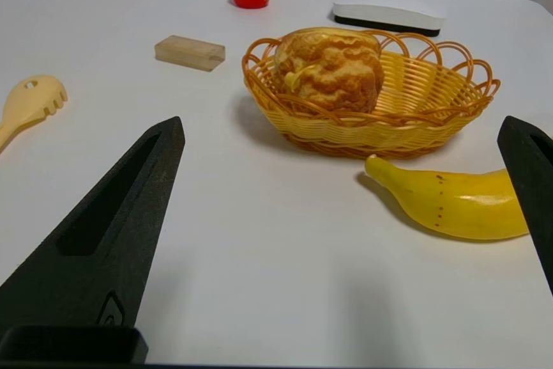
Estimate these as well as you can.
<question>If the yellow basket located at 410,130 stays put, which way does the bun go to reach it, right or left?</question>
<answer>right</answer>
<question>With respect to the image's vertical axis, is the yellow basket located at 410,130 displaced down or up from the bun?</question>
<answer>down</answer>
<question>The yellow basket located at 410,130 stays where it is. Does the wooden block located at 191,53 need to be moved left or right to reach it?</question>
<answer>right</answer>
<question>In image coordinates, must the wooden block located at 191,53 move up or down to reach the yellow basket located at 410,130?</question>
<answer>down</answer>
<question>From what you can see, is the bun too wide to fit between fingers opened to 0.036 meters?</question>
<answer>yes</answer>
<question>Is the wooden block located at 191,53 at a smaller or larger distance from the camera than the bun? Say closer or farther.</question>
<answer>farther</answer>
